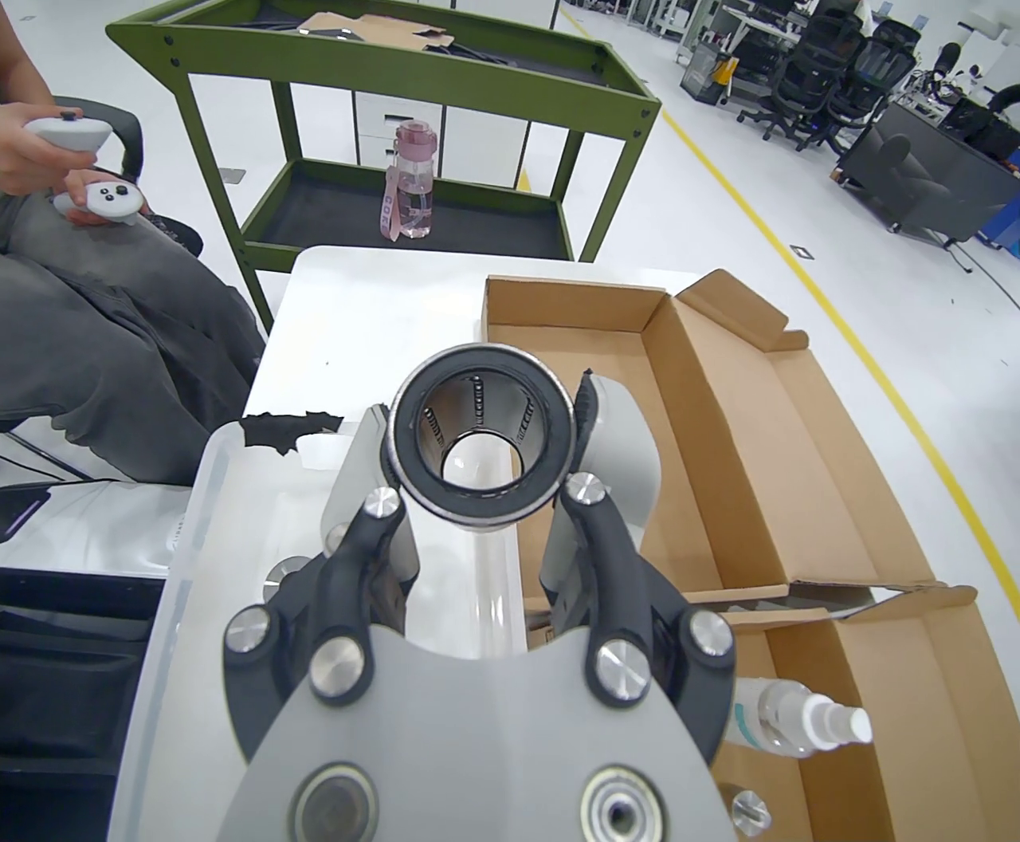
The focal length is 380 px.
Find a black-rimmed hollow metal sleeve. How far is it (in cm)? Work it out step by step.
Pixel: (485, 505)
Endpoints: (442, 518), (521, 350)
Size in pixels = √((521 - 442)² + (518 - 350)²) = 186 px
Real size ≈ 5.3 cm
Distance = focal length · real size / size in pixels = 380 · 5.3 / 186 = 10.8 cm
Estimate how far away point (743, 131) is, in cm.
306.9
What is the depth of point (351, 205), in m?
0.864
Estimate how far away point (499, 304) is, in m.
0.438
